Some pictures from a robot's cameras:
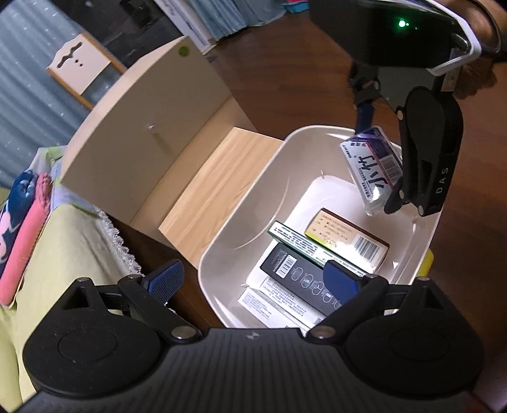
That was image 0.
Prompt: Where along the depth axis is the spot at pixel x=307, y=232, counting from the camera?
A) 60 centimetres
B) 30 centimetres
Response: B) 30 centimetres

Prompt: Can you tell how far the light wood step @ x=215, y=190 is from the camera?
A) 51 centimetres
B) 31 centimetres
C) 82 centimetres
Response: A) 51 centimetres

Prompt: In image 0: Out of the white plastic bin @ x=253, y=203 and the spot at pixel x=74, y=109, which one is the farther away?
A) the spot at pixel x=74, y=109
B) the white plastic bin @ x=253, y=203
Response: A) the spot at pixel x=74, y=109

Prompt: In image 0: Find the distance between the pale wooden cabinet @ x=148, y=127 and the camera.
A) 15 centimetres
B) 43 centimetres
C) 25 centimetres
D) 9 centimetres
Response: B) 43 centimetres

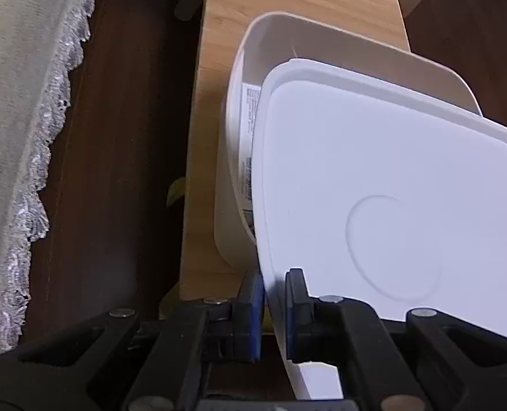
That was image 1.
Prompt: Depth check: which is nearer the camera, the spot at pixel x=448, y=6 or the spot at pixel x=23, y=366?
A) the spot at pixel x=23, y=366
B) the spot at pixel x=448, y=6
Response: A) the spot at pixel x=23, y=366

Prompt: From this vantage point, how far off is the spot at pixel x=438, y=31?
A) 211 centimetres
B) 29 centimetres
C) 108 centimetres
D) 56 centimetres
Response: C) 108 centimetres

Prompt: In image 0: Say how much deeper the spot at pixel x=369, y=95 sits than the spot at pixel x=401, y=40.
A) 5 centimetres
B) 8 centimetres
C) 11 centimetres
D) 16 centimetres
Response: C) 11 centimetres

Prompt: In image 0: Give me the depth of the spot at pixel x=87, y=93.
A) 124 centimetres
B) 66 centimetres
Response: A) 124 centimetres

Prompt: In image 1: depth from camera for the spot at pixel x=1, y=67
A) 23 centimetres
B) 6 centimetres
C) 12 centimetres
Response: A) 23 centimetres

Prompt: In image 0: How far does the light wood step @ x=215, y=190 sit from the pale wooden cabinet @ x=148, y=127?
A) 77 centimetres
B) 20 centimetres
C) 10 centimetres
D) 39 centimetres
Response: B) 20 centimetres

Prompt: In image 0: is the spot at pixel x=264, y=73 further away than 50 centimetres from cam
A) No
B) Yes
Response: B) Yes

